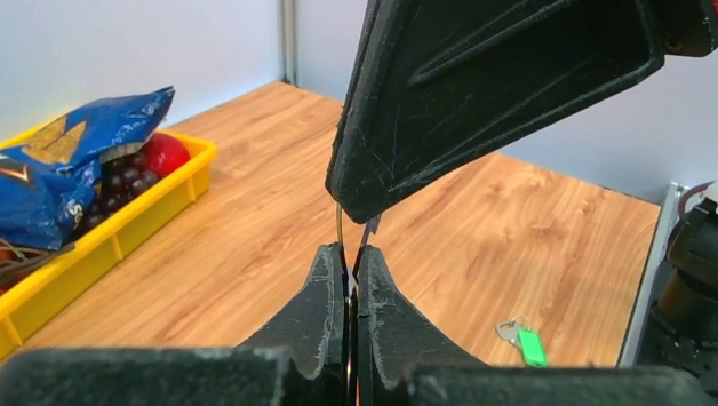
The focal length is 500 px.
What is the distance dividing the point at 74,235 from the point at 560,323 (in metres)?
0.50

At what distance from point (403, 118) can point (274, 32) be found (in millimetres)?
935

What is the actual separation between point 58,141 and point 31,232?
0.518 feet

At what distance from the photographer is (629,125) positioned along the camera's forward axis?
2.386ft

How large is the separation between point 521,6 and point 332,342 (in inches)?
3.32

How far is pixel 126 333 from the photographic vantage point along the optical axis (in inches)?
18.15

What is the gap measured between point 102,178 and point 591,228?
23.42 inches

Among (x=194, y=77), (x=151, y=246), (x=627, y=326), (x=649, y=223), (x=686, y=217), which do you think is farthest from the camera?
(x=194, y=77)

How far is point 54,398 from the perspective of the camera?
0.03 meters

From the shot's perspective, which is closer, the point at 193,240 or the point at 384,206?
the point at 384,206

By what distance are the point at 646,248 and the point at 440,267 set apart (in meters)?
0.27

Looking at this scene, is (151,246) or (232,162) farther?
(232,162)

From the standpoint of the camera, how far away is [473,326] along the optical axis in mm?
490

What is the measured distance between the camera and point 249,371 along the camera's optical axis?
0.03 metres

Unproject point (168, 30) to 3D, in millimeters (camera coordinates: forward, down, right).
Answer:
(776, -274, -302)

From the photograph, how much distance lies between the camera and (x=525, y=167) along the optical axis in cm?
75.4

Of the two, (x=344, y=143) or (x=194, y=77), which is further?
(x=194, y=77)

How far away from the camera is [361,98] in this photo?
4.49 inches

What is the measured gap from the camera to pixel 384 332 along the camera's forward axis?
8.5 cm

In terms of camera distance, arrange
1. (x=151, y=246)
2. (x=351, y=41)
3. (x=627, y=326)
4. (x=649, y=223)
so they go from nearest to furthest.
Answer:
(x=627, y=326) < (x=151, y=246) < (x=649, y=223) < (x=351, y=41)

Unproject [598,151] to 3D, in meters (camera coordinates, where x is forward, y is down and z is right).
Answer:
(0.769, -0.080, 0.373)

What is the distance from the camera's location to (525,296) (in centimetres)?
52.8

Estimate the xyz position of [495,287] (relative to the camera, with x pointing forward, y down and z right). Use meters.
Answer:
(0.537, 0.092, 0.148)
